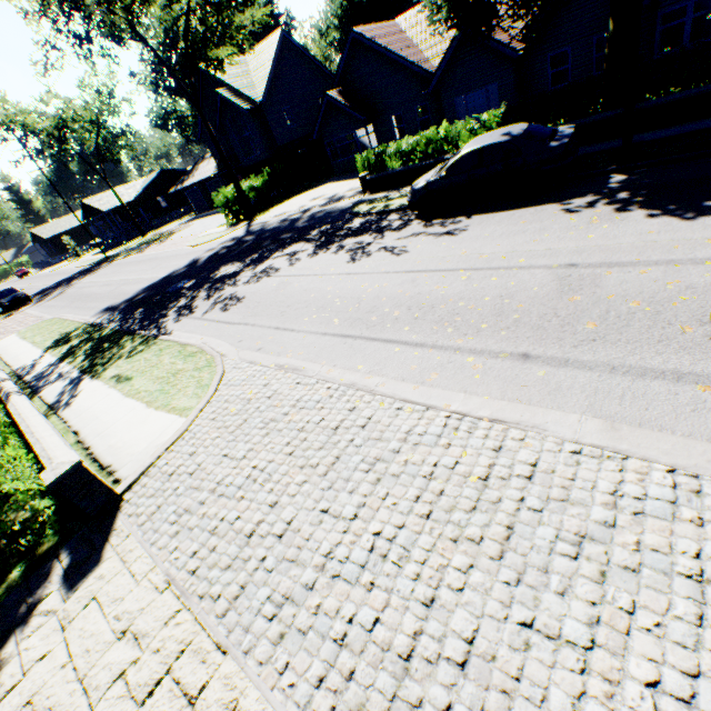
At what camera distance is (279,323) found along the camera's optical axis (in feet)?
28.7

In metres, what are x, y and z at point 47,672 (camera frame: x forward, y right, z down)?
(3.64, -3.15, 3.24)

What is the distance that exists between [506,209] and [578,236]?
123 inches

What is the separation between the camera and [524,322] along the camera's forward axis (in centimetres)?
553

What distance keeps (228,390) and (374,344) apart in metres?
2.99

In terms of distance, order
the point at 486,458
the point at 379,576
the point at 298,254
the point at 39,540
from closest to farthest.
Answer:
the point at 379,576, the point at 486,458, the point at 39,540, the point at 298,254

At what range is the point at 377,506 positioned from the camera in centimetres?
380

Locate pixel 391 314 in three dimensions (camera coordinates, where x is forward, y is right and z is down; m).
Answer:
(7.16, 0.73, -0.82)

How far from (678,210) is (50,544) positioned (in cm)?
1194

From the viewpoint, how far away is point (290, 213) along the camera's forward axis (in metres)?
21.7

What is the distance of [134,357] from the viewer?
1012 cm

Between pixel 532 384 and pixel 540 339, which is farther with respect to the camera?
pixel 540 339

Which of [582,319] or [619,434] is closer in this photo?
[619,434]

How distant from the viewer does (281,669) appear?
2.96 metres

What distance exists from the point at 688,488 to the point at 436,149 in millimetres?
15730

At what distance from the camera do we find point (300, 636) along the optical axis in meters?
3.10

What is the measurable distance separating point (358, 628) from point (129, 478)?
451 cm

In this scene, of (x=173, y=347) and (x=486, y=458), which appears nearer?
(x=486, y=458)

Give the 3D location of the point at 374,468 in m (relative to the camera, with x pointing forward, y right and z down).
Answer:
(4.20, 0.23, 1.33)

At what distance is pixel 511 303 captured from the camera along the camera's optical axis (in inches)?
239

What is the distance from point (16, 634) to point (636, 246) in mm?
10442

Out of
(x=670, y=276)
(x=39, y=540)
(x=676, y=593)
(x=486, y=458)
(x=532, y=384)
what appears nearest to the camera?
(x=676, y=593)

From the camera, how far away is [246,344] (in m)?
8.41
